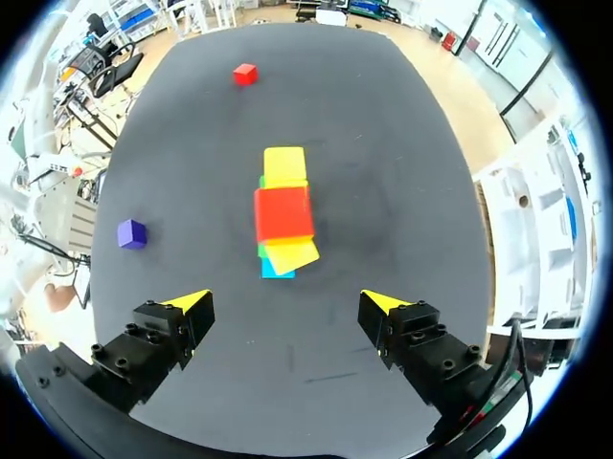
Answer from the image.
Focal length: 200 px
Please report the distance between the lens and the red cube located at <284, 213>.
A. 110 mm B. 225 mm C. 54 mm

A.

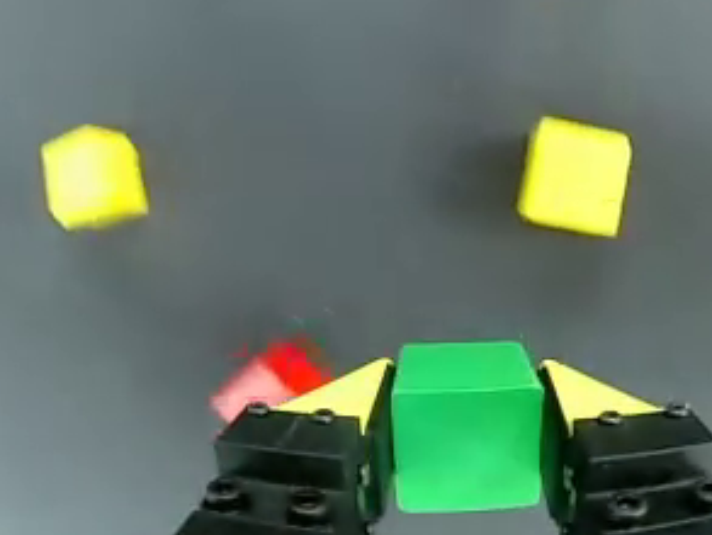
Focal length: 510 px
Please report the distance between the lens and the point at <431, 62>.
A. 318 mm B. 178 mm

B.

